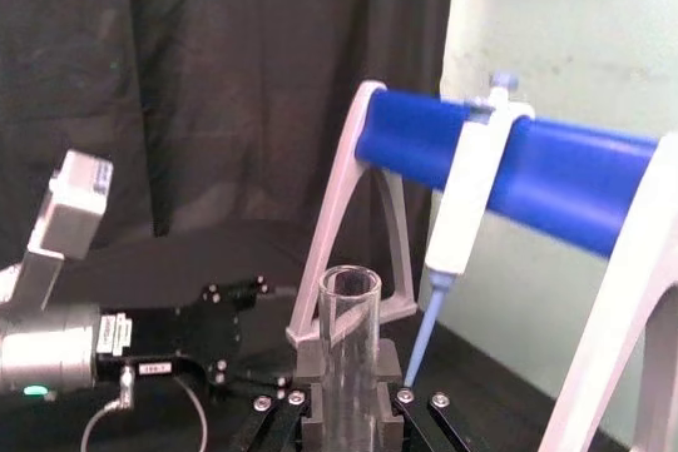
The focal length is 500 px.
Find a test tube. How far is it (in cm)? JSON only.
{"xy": [344, 381], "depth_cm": 13.8}
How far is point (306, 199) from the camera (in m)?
0.891
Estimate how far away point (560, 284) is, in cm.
76.2
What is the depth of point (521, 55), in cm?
75.2
